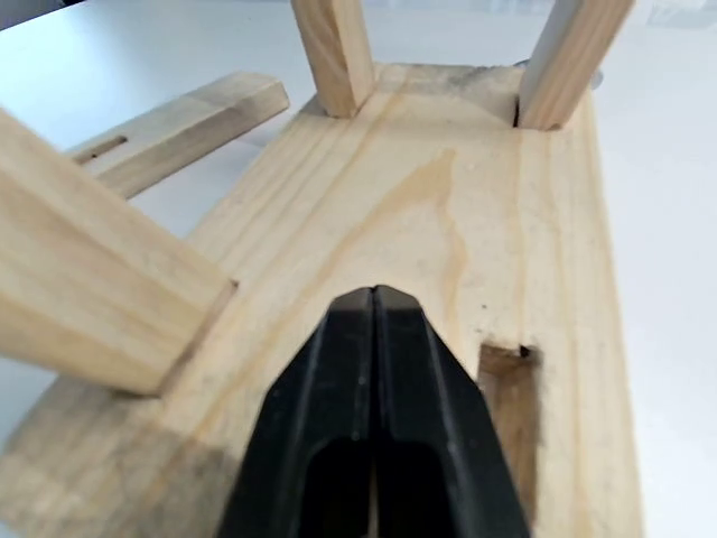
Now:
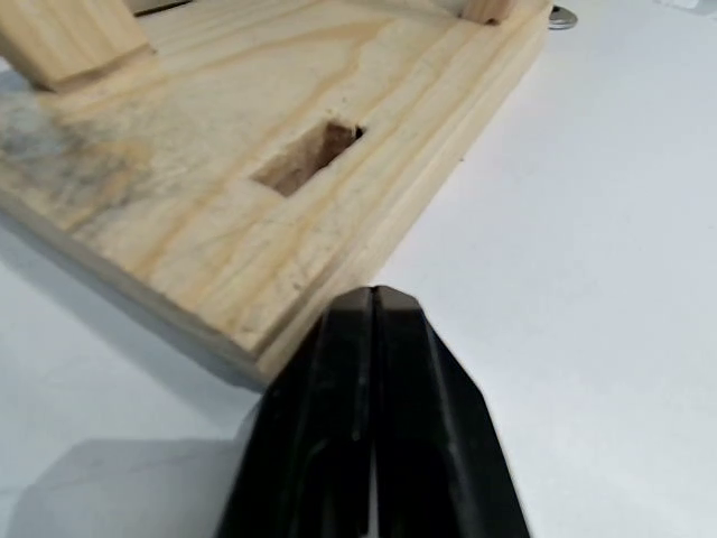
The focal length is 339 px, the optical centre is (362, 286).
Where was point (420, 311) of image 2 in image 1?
on the gripper
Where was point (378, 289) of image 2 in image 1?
on the gripper
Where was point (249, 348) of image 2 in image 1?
out of view
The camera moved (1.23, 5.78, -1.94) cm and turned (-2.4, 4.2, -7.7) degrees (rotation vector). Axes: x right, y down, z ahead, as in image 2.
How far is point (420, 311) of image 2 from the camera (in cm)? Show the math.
Match in image 1: it moves with the camera, so can't triangulate
Depth by eye ≈ 7.8 cm
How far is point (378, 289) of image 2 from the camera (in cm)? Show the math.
Match in image 1: it moves with the camera, so can't triangulate
Depth by eye ≈ 8.5 cm
